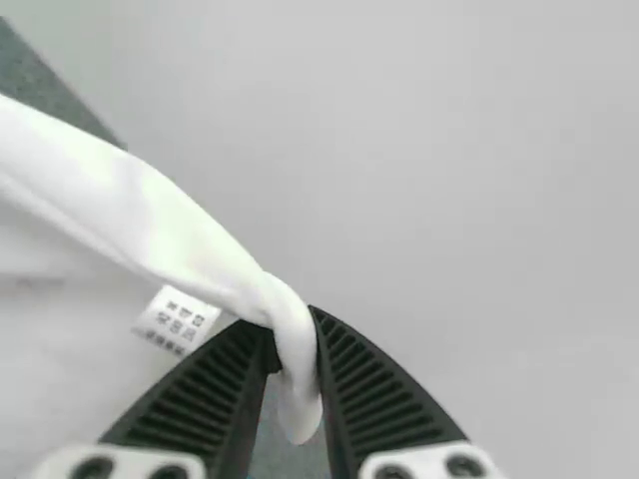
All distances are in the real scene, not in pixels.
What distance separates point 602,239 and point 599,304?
0.088 meters

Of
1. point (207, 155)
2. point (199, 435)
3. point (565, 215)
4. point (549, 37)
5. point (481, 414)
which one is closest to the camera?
point (199, 435)

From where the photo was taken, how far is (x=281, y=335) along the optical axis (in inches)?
4.62

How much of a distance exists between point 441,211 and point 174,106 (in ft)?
1.023

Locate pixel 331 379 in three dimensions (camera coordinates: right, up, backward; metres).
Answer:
(0.001, -0.031, -0.100)

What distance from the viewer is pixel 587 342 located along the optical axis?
1.735 feet

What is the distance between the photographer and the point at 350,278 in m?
0.570

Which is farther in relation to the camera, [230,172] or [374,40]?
[230,172]

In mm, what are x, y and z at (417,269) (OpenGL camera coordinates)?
(105, -35, -532)

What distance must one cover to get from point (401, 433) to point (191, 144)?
1.613 ft

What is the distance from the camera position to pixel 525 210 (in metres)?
0.452

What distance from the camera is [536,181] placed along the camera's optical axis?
17.01 inches

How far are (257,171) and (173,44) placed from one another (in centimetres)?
15.2

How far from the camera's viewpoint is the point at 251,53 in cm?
44.1

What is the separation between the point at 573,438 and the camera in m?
0.596

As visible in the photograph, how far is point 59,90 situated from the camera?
46.6 cm

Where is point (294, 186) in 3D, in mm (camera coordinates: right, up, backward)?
(-41, 62, -516)

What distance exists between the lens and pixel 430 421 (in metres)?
0.089

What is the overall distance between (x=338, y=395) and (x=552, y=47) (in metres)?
0.371

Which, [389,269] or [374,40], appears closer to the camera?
[374,40]

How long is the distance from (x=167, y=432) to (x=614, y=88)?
420 millimetres

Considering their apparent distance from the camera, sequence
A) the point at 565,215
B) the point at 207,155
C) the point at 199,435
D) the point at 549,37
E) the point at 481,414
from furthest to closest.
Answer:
the point at 481,414, the point at 207,155, the point at 565,215, the point at 549,37, the point at 199,435
